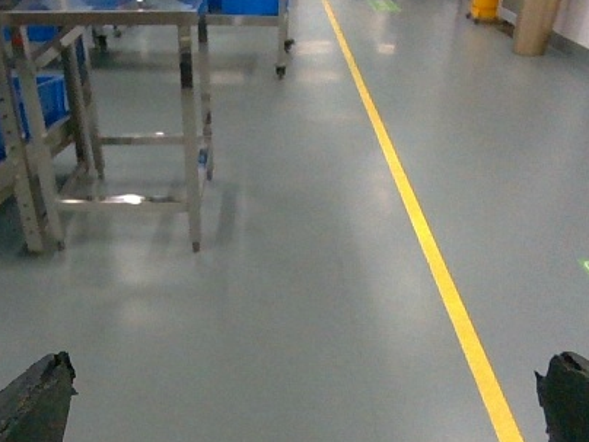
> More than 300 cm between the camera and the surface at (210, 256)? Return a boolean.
false
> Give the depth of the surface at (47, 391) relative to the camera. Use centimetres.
Estimated at 8 cm.
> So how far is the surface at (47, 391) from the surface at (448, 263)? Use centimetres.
About 198 cm.
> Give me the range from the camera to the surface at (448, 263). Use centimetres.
Roughly 199 cm.
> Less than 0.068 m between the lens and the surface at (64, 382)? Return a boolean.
false
